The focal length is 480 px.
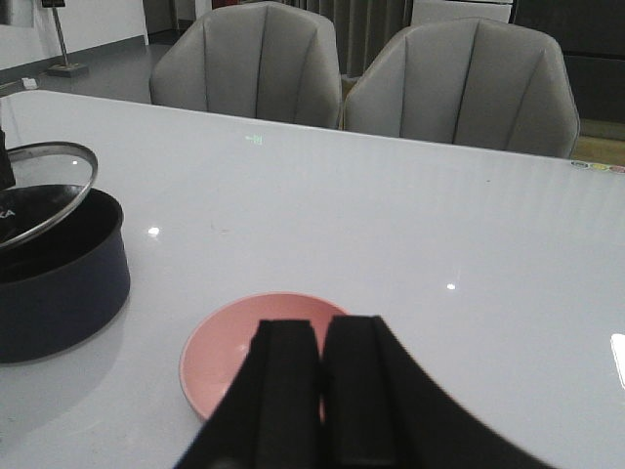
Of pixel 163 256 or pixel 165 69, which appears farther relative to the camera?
pixel 165 69

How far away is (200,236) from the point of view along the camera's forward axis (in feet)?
1.910

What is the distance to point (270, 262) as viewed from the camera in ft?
1.779

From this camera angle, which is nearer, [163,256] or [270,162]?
[163,256]

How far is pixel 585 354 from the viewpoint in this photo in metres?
0.435

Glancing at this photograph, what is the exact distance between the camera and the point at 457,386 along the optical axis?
1.305 ft

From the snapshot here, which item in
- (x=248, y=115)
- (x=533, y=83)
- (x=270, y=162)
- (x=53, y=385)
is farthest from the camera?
(x=248, y=115)

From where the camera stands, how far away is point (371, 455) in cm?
7.1

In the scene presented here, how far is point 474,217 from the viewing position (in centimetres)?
64.3

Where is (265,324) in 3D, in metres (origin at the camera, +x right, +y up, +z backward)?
(-0.010, -0.023, -0.107)

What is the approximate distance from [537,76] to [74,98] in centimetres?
97.9

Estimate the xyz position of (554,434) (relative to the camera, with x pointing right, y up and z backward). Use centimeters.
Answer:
(18.2, -15.7, -36.1)

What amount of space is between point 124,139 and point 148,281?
437mm

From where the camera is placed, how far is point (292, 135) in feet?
2.911

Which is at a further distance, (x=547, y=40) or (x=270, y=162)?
(x=547, y=40)

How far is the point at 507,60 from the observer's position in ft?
3.439

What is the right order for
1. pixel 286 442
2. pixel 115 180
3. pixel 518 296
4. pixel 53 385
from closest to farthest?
pixel 286 442
pixel 53 385
pixel 518 296
pixel 115 180

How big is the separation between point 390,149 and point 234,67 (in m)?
0.576

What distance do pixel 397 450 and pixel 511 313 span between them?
1.481 feet

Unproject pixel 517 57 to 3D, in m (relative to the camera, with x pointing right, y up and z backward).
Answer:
(0.443, 0.355, -1.037)

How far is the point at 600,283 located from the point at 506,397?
8.67 inches

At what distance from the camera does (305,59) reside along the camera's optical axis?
3.778 ft

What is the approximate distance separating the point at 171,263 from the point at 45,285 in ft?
0.552
